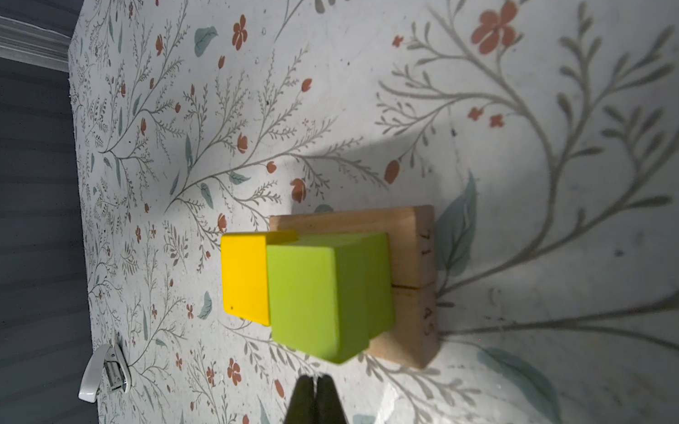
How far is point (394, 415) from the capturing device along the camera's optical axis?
4.84 inches

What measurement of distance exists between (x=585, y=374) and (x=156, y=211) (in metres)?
0.304

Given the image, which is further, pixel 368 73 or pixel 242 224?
pixel 242 224

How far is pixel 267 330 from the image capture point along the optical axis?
0.173 meters

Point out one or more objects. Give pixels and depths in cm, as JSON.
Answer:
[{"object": "small white clip", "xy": [103, 374], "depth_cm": 34.4}, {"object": "yellow cube", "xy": [245, 276], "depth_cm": 10.8}, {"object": "lime-green cube", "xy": [321, 296], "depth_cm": 8.4}]

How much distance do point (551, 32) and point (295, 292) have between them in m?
0.098

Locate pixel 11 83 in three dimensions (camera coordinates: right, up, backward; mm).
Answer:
(-575, 212, -496)

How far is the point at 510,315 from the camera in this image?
9.6 centimetres

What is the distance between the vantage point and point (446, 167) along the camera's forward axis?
10.7 centimetres

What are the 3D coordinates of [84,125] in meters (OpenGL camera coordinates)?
(-0.390, 0.124, -0.441)

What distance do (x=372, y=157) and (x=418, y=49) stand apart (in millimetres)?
39

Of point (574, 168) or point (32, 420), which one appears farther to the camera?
point (32, 420)

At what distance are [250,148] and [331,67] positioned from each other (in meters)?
0.068

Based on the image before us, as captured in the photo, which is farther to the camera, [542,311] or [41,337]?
[41,337]

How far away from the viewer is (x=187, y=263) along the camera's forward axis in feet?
0.779

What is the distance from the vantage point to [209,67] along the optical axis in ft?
0.667

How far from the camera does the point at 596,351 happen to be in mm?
84

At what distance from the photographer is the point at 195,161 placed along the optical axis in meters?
0.221
